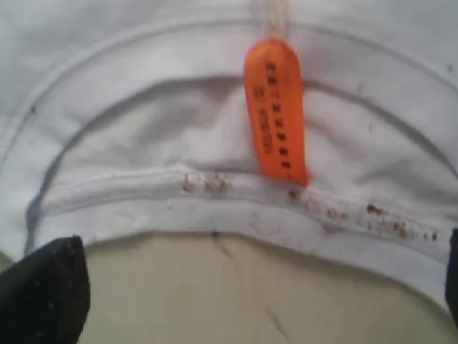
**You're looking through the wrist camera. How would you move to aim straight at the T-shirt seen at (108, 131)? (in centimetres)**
left 5.6 cm, then up 1.8 cm

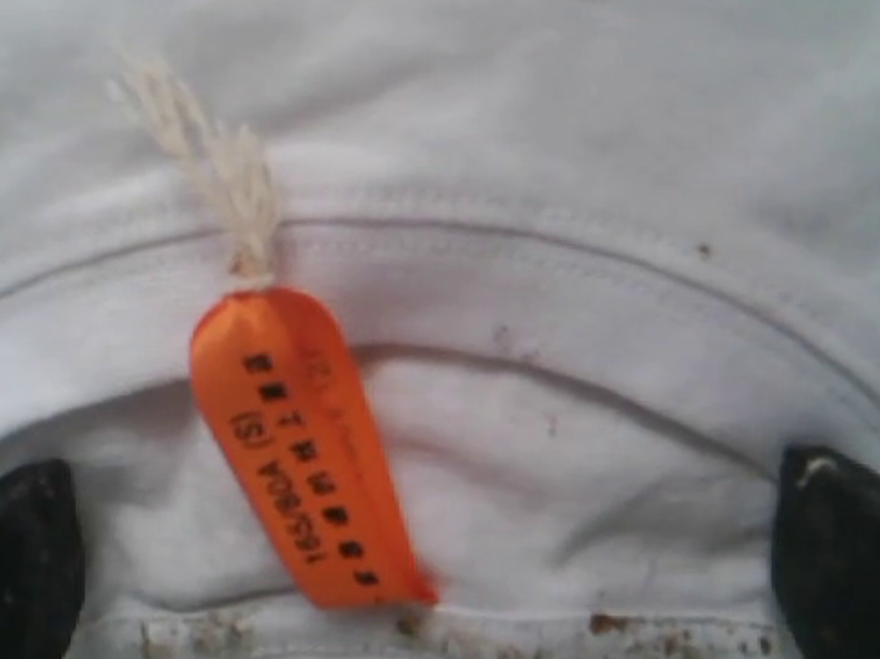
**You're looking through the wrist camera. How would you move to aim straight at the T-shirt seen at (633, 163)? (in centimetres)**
right 2.5 cm, then up 4.7 cm

